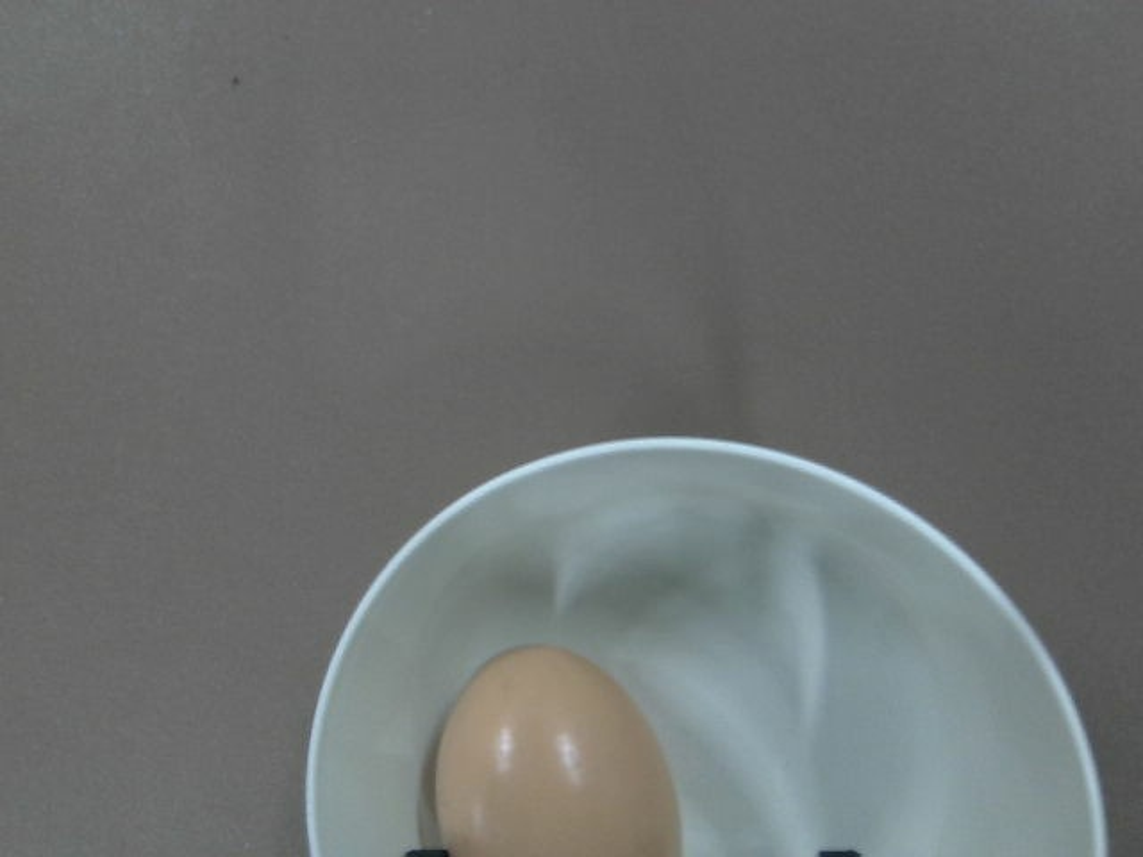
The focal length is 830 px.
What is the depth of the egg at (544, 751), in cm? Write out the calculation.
Real size: about 4.2 cm
Edges: (438, 751), (661, 751)
Size in the image = 661 - 438 = 223 px
Depth = focal length * real size / size in the image = 830 * 4.2 / 223 = 15.6 cm
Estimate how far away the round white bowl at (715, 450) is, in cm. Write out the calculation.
Real size: about 13.0 cm
Edges: (338, 647), (1042, 647)
Size in the image = 1042 - 338 = 704 px
Depth = focal length * real size / size in the image = 830 * 13.0 / 704 = 15.3 cm
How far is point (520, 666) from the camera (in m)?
0.159
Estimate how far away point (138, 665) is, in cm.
18.9
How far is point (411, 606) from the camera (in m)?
0.160
